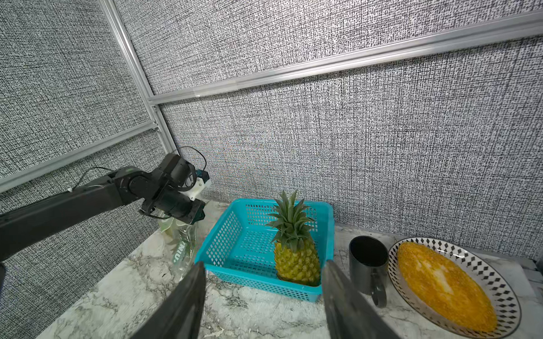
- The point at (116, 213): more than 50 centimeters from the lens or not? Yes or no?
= Yes
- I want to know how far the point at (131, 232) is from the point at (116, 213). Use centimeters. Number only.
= 10.0
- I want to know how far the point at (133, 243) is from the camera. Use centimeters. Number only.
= 83.2
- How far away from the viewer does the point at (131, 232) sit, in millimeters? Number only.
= 819
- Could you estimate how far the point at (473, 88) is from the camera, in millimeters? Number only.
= 380
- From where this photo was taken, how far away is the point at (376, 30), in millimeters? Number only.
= 402
